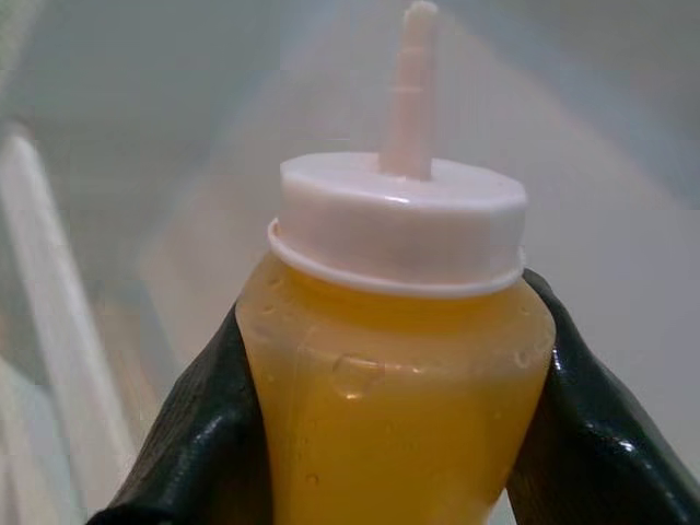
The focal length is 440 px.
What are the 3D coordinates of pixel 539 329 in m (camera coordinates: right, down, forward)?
(0.027, 0.010, 0.062)

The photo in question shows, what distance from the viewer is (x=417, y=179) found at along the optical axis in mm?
63

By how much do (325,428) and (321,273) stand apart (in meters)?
0.02

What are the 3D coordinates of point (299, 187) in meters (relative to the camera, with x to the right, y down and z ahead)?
(-0.006, -0.010, 0.059)

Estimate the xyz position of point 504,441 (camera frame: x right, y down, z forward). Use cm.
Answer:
(2.2, 2.5, 6.0)

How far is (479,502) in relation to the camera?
0.201ft

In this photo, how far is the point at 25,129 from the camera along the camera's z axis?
0.17 meters

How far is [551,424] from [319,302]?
0.04 metres

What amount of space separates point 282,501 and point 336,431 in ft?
0.05

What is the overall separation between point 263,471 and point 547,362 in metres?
0.04

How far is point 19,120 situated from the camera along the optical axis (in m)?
0.16

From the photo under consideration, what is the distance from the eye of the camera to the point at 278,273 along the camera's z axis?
0.204 feet

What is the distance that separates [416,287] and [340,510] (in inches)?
1.25

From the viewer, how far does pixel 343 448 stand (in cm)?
5.5

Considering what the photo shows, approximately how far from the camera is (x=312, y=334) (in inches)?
2.23

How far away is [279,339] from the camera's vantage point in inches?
2.28

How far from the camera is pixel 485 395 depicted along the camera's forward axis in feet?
0.18
